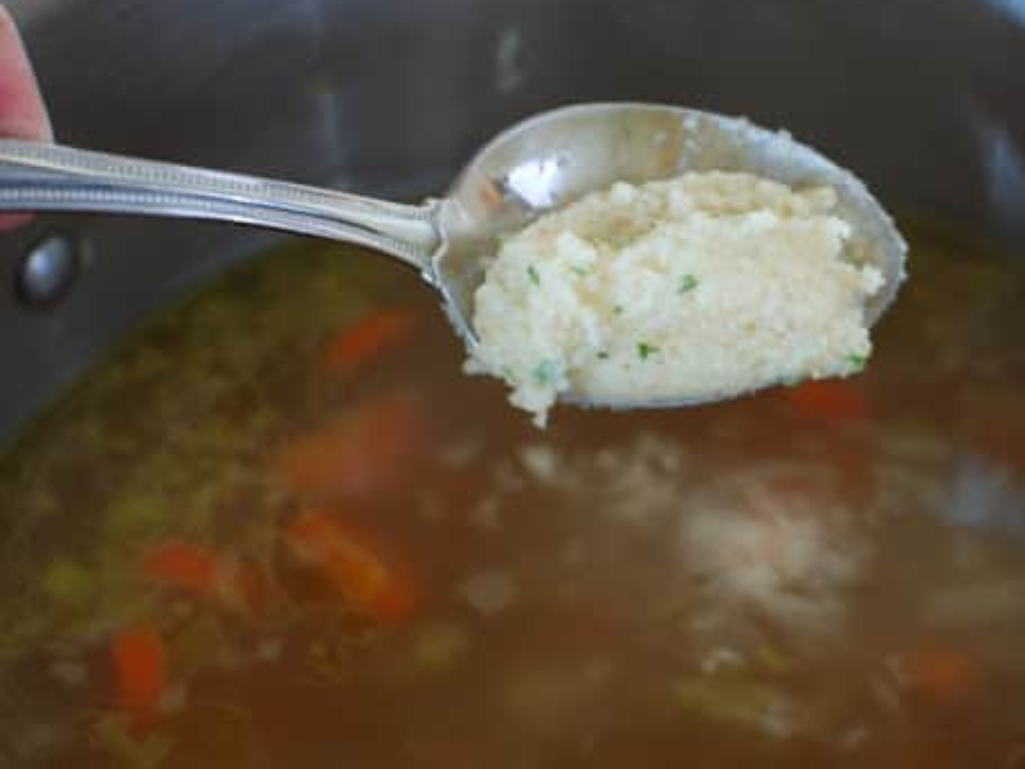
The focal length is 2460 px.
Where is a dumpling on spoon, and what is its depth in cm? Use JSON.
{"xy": [675, 293], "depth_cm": 35.4}
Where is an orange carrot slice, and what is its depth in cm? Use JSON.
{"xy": [349, 565], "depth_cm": 38.9}
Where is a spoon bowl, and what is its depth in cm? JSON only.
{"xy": [630, 158], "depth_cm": 38.6}
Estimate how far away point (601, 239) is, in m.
0.364
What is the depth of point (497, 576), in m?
0.389
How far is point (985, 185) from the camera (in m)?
0.437
